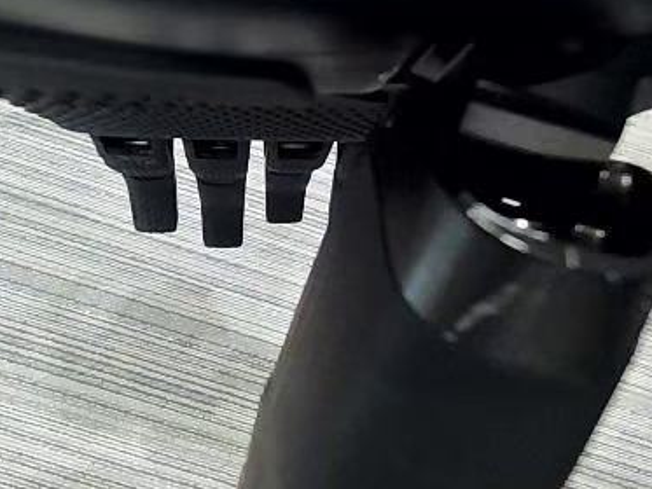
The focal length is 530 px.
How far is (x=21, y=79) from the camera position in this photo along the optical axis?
0.218ft

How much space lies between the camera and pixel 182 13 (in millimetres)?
56

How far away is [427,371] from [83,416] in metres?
0.455

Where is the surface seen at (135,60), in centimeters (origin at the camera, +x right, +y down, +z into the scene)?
(-2.4, -2.3, 6.3)

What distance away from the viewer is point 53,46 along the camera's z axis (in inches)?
2.38

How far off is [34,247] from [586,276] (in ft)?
1.731

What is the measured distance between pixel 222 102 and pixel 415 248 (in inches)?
1.39

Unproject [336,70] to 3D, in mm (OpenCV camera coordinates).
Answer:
(1, -22, 65)

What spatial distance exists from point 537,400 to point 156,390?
45.3 centimetres

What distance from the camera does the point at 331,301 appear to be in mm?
95

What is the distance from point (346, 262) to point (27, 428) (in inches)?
18.31

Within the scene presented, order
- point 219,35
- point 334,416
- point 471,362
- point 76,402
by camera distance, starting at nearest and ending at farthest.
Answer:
point 219,35 < point 471,362 < point 334,416 < point 76,402

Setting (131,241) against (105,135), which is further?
(131,241)

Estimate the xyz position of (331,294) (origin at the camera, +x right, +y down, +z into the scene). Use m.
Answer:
(0.001, 0.009, 0.095)

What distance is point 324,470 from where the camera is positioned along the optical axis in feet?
0.360

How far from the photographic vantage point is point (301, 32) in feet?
0.191

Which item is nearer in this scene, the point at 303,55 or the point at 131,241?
the point at 303,55

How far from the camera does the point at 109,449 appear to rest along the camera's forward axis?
0.456 meters

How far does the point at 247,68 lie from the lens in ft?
0.208

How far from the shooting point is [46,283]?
19.19 inches

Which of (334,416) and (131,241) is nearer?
(334,416)

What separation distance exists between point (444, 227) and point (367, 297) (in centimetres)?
1.9

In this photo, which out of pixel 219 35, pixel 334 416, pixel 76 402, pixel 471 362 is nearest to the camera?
pixel 219 35
